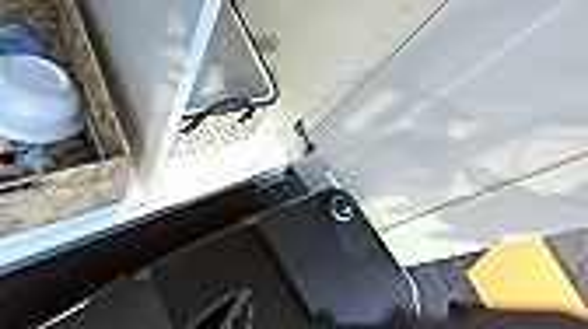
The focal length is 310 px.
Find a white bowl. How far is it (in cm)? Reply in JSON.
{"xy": [40, 117], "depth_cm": 53.5}
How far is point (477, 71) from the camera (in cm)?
47.4
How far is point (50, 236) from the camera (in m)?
0.571
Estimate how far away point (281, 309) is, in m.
0.533
